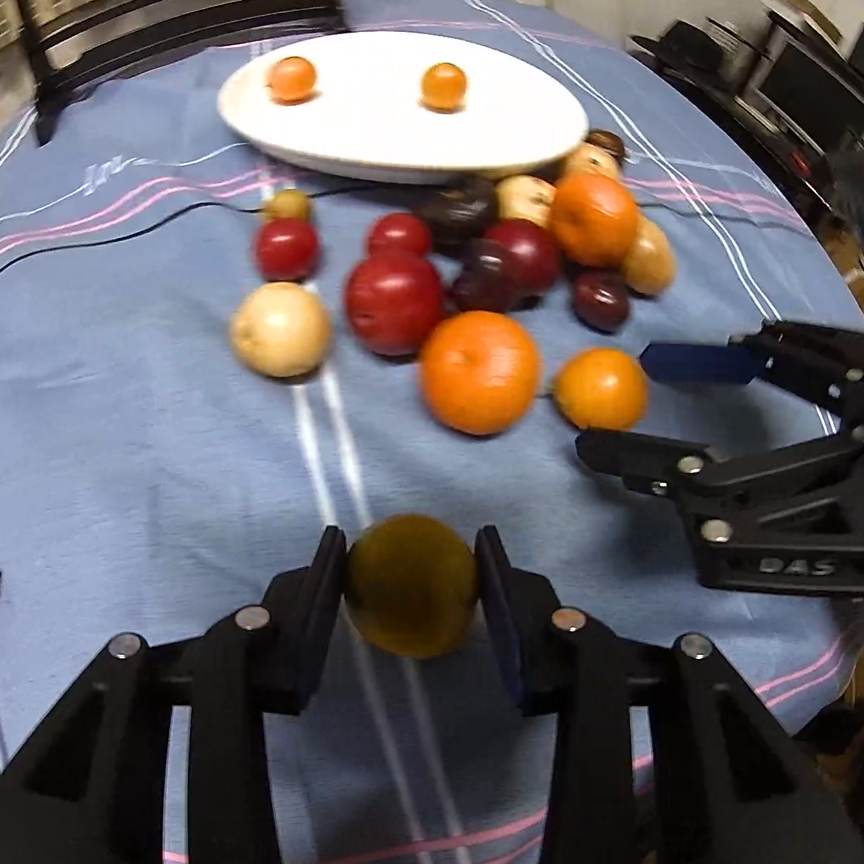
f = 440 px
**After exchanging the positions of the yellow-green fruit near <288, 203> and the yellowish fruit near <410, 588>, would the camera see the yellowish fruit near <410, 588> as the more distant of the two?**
Yes

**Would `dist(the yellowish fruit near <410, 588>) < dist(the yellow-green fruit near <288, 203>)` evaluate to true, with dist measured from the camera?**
Yes

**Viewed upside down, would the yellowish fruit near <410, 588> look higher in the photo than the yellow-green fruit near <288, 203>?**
Yes

